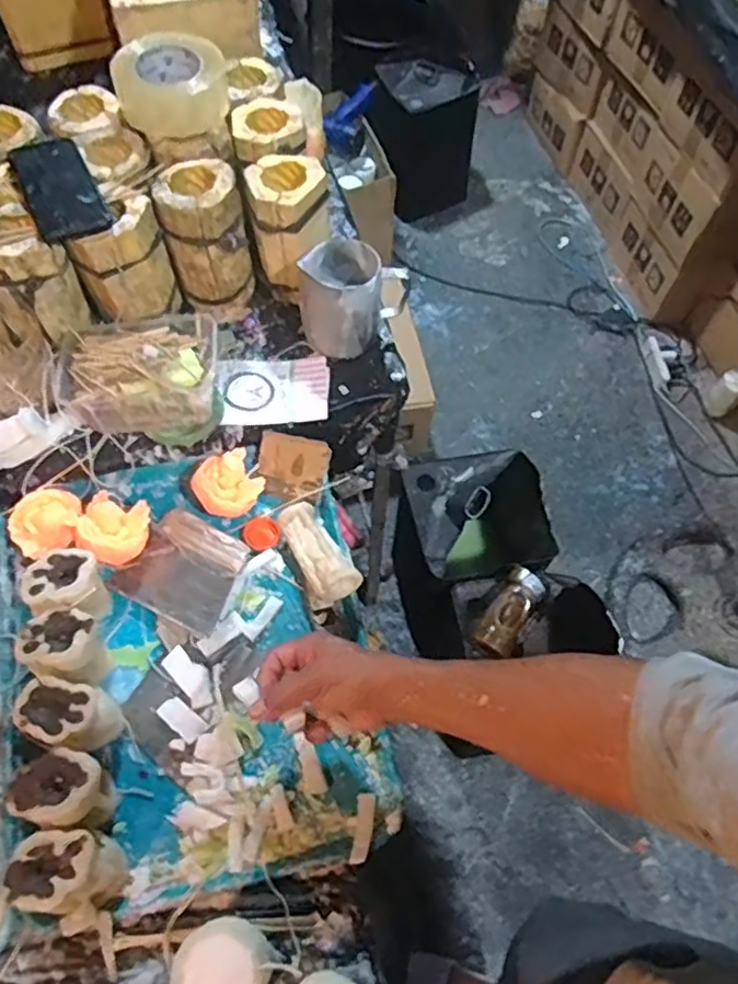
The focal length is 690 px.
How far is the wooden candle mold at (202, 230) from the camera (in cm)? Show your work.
Edges: (186, 161), (227, 321)
Physical size across the view ≈ 19.8 cm
Size in the image = sqrt((227 - 186)^2 + (321 - 161)^2) = 165 px
Depth = focal length * physical size / size in the image = 690 * 19.8 / 165 = 82.8 cm
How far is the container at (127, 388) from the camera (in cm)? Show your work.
Edges: (52, 381), (217, 381)
Physical size across the view ≈ 18.5 cm
Size in the image = 217 - 52 = 165 px
Depth = focal length * physical size / size in the image = 690 * 18.5 / 165 = 77.4 cm
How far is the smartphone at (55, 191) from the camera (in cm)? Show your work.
Edges: (36, 143), (81, 237)
Physical size across the view ≈ 11.4 cm
Size in the image = sqrt((81 - 36)^2 + (237 - 143)^2) = 104 px
Depth = focal length * physical size / size in the image = 690 * 11.4 / 104 = 75.6 cm
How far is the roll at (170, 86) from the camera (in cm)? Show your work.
Edges: (113, 86), (228, 86)
Physical size across the view ≈ 13.5 cm
Size in the image = 228 - 113 = 115 px
Depth = focal length * physical size / size in the image = 690 * 13.5 / 115 = 81.0 cm
